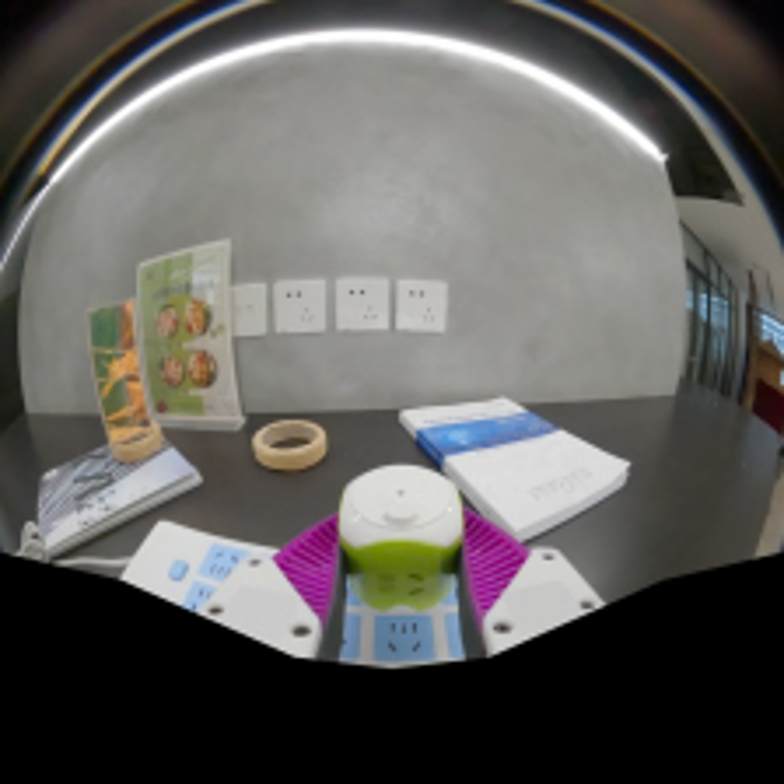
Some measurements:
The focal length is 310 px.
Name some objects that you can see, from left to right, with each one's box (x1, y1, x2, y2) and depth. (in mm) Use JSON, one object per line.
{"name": "white power strip", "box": [122, 522, 276, 612], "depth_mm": 171}
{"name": "white wall socket", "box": [231, 284, 266, 336], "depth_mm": 502}
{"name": "beige tape roll", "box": [252, 420, 329, 472], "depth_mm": 445}
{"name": "white wall socket", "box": [273, 280, 326, 332], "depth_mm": 520}
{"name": "white wall socket", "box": [336, 276, 392, 332], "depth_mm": 536}
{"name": "white wall socket", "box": [396, 280, 448, 332], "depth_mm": 554}
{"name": "white and blue book", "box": [399, 399, 630, 542], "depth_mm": 379}

